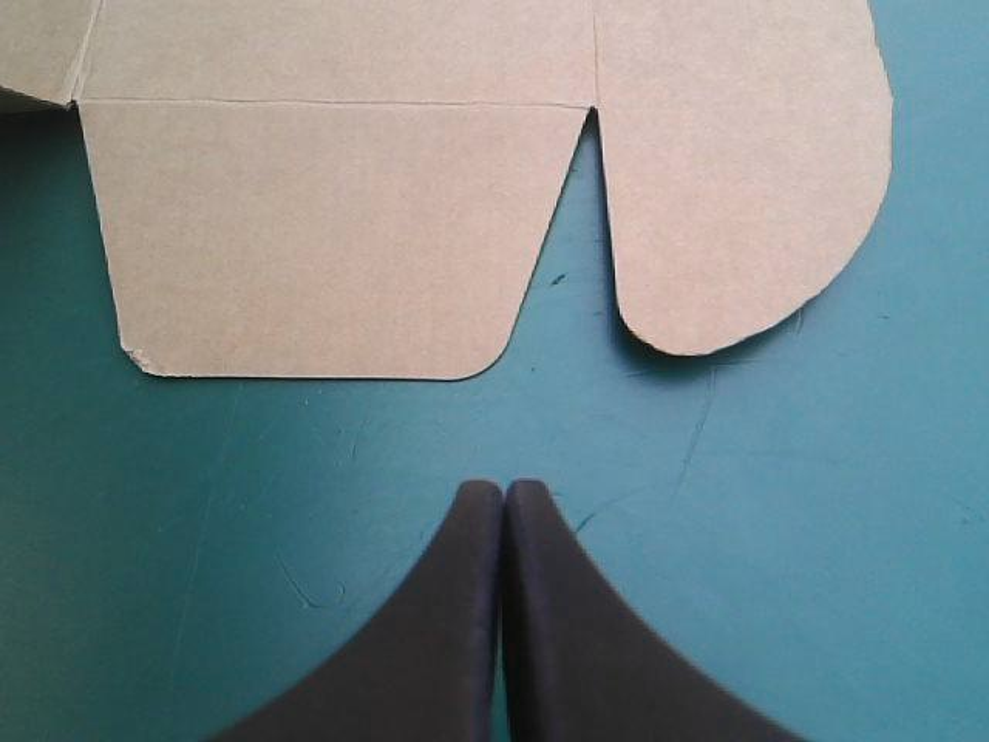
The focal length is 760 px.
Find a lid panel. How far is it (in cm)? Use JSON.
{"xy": [742, 186], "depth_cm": 24.0}
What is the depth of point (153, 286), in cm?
24.0
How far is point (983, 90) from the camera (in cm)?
25.6
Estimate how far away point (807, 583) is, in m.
0.208
